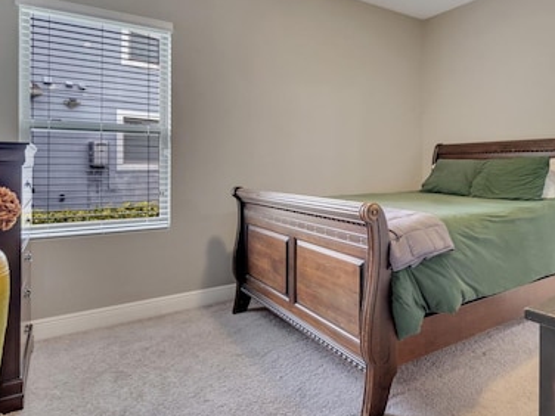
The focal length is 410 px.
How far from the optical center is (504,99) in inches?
130

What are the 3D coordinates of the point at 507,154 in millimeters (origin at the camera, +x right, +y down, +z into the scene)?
(2006, -468, 3224)

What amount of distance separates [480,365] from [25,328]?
234 centimetres

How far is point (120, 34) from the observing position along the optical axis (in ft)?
9.60

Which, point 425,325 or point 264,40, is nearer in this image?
point 425,325

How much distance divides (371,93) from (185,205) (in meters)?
2.05

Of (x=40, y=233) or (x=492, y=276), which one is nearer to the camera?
(x=492, y=276)

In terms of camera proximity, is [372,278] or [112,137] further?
[112,137]

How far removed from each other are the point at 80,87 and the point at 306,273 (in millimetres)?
1910

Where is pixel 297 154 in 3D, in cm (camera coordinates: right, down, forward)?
(20, -47, 353)

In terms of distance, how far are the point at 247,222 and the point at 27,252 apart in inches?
47.3

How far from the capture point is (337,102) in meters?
3.68

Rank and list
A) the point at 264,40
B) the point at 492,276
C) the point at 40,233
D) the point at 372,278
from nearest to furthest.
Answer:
1. the point at 372,278
2. the point at 492,276
3. the point at 40,233
4. the point at 264,40

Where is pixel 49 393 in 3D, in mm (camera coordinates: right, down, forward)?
(-1011, 842, 2170)

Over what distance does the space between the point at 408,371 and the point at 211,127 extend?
2160 mm

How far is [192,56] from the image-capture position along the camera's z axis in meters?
3.08

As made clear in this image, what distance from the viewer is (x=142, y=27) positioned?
2.94 meters

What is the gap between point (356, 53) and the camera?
3.74 m

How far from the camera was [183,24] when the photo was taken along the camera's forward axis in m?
3.04

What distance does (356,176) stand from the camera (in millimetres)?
3849

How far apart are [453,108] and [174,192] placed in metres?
2.73

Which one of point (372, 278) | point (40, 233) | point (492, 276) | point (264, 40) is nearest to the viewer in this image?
point (372, 278)

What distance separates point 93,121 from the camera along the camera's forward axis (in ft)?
9.54
